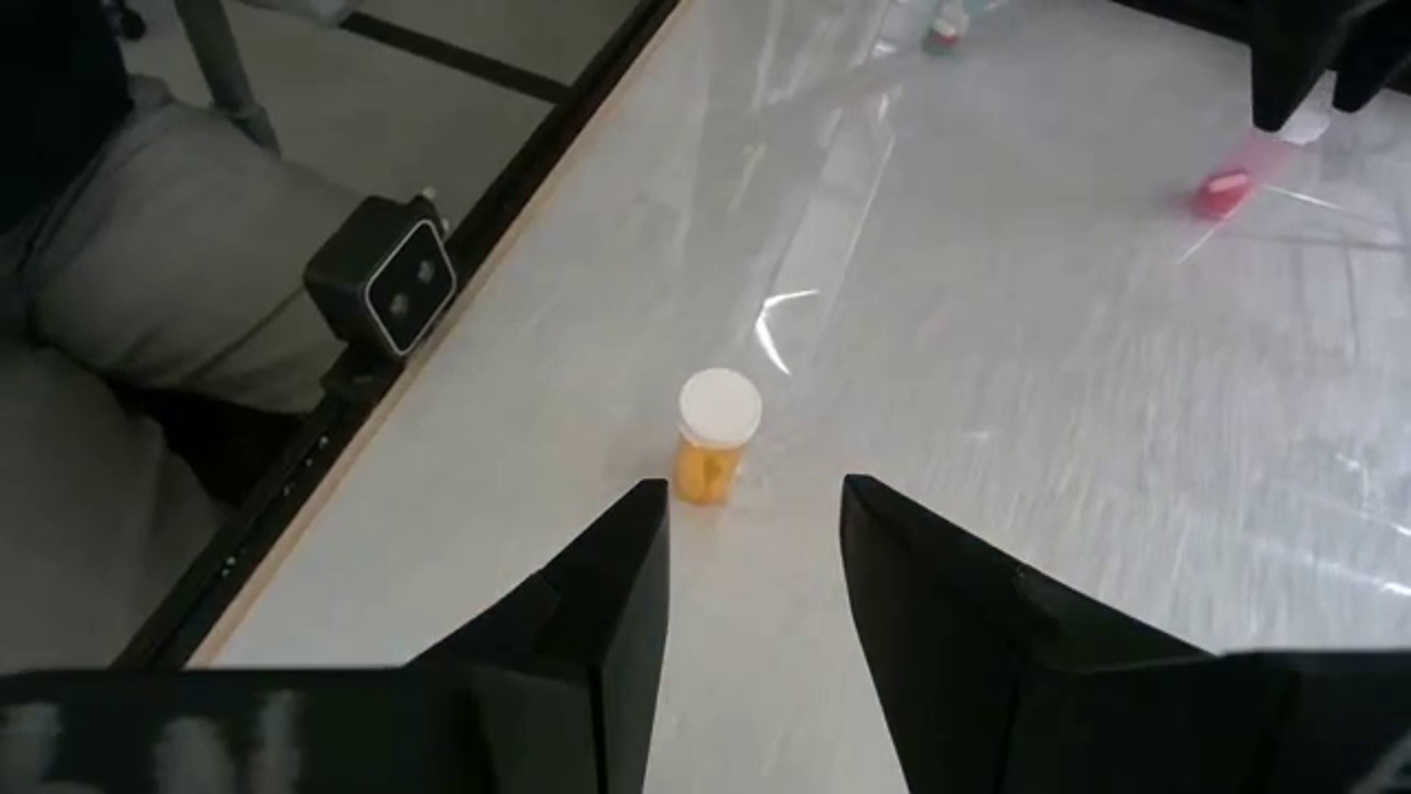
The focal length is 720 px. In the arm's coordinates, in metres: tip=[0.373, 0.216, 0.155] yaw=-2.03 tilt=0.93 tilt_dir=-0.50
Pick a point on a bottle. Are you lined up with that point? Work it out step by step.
Bottle: pixel (715, 437)
Where the gripper would land, going straight down: (707, 694)
Offset right in the picture ≈ -0.002 m
Offset up in the picture ≈ 0.063 m
Picture right, in the arm's axes = (cos(yaw), sin(yaw)) = (cos(-2.03), sin(-2.03)) = (-0.443, -0.896)
Picture up, in the arm's axes = (-sin(yaw), cos(yaw)) = (0.896, -0.443)
Move = offset right * picture right + offset up * picture up = -0.002 * (-0.443, -0.896) + 0.063 * (0.896, -0.443) = (0.057, -0.026) m
New position = tip + move = (0.373, 0.216) + (0.057, -0.026) = (0.430, 0.190) m
Length of the move = sqrt(0.057^2 + (-0.026)^2) = 0.063 m
Lined up (within 0.02 m)? 0.063 >= 0.02, so no
